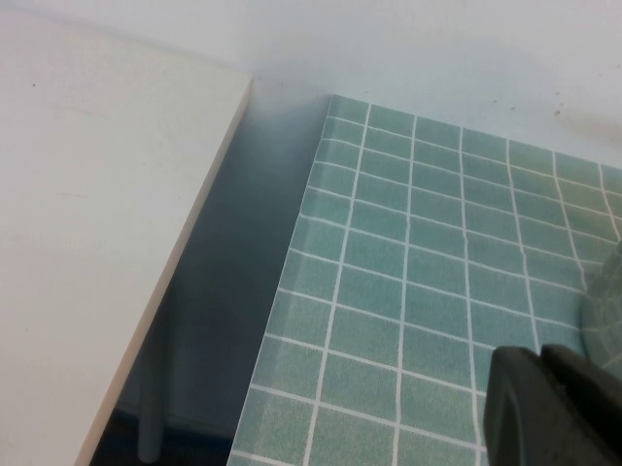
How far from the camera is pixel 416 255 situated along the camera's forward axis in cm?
47.4

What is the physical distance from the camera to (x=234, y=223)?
2.500 ft

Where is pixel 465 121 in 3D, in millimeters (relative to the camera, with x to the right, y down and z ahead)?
(170, -129, 637)

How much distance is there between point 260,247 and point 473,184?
31.5cm

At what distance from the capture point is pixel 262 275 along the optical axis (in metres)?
0.817

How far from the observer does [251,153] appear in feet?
2.279

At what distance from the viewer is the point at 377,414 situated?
1.171ft

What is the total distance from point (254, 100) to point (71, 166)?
245mm

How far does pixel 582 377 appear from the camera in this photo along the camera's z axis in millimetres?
96

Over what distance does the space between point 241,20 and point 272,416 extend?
0.418m

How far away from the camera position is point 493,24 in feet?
1.846

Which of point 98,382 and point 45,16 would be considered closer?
point 98,382

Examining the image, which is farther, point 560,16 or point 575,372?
point 560,16

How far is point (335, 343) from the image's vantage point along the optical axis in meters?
0.390

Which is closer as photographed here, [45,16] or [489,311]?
[489,311]

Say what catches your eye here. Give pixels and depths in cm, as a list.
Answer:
- white shelf (87, 242): 41.4 cm

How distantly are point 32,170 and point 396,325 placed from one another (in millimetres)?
300

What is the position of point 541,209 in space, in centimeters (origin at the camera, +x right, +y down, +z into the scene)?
(22.3, -3.0, 56.3)
